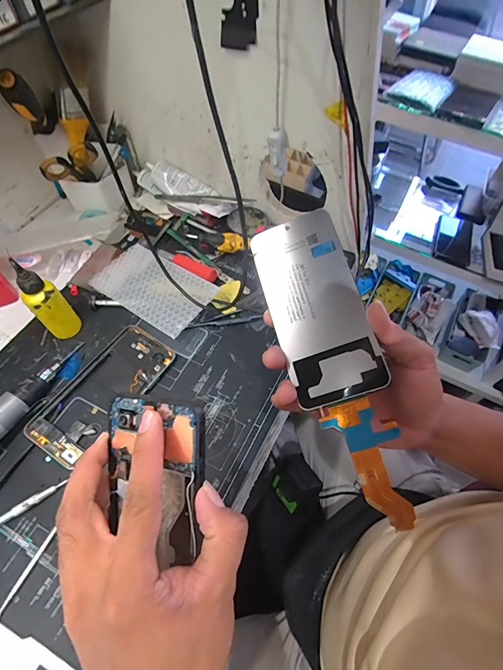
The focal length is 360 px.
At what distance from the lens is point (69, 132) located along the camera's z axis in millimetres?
498

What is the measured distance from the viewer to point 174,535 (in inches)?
9.14

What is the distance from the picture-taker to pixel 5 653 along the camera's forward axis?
297 mm

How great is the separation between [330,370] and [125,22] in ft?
1.519

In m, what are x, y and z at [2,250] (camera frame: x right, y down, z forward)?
(-0.363, -0.122, 0.537)

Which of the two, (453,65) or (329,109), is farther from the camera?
(453,65)

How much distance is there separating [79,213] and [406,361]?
20.93 inches

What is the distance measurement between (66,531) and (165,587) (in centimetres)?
6.3

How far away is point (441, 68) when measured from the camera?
0.633 metres

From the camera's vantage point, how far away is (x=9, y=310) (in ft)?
1.566

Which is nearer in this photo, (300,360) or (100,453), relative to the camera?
(100,453)

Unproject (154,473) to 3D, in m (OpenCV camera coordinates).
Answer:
(-0.055, 0.080, 0.204)

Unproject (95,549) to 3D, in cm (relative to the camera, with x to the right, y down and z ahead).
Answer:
(-8.5, 11.8, 19.6)

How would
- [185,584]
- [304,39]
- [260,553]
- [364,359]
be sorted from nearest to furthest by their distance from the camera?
[185,584] → [364,359] → [304,39] → [260,553]

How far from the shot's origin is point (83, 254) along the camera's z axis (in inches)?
20.74

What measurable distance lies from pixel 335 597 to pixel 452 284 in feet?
3.089

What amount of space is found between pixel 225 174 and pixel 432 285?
80.4cm

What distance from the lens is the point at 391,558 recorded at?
32.6 cm

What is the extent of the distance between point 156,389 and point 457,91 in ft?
2.446

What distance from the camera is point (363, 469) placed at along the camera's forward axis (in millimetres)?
255

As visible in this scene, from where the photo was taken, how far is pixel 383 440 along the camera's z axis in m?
0.252

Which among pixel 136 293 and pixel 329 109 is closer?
pixel 329 109

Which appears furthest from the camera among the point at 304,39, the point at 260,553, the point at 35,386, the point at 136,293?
the point at 260,553
